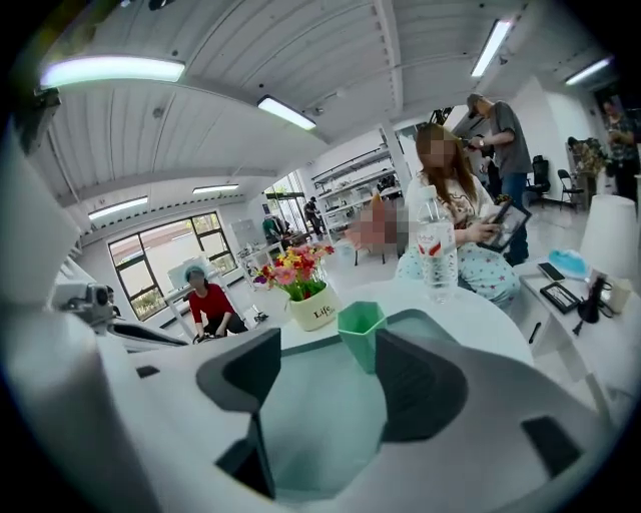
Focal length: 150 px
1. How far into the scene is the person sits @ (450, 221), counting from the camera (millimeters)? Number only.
210
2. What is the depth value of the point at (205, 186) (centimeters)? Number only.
265.1
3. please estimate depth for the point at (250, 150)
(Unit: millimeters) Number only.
2646
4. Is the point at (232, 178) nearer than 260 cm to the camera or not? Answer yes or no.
no
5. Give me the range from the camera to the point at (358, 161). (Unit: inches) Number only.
110.9
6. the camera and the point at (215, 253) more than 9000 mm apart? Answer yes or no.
no
